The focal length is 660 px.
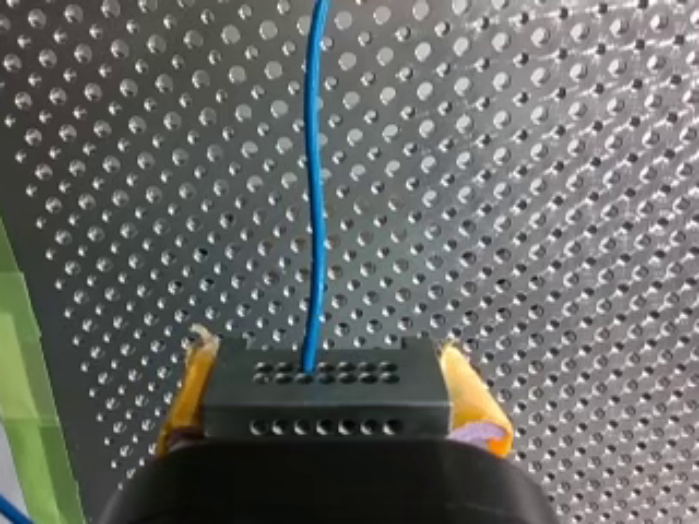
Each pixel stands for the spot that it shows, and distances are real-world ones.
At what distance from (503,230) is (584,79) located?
0.091 m

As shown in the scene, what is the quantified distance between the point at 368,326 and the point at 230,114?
0.155 meters

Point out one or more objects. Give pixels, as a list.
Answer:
- connector (324, 405)

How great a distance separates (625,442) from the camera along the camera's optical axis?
454 millimetres

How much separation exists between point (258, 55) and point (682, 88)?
226mm

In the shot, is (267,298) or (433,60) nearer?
(433,60)

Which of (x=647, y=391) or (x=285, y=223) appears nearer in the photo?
(x=285, y=223)

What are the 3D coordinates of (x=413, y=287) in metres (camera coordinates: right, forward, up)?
(0.040, 0.406, -0.016)

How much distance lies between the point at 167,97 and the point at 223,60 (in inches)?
1.49

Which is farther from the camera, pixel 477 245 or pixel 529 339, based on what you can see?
pixel 529 339

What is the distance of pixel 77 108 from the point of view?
1.184 ft

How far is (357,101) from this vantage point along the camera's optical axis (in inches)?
14.32

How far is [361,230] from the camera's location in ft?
1.283

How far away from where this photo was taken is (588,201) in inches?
15.27

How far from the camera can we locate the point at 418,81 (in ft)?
1.178

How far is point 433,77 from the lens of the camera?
1.176 feet

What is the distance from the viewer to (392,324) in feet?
1.365

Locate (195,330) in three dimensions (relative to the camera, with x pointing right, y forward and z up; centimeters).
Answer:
(-9.9, 41.6, -4.4)
